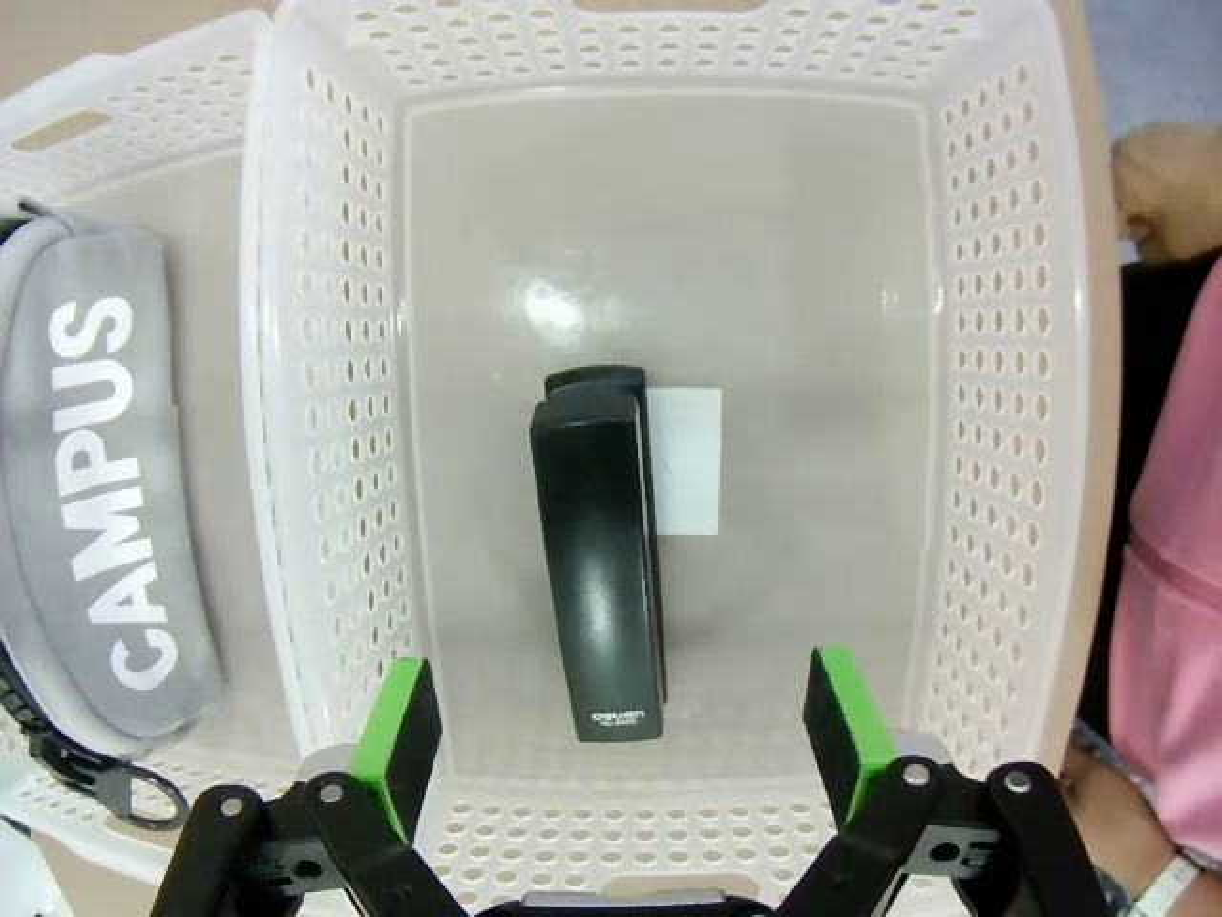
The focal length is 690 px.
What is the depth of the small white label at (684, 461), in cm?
23.5
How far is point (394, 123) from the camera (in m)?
0.21
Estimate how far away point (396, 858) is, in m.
0.08
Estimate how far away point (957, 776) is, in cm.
9.3
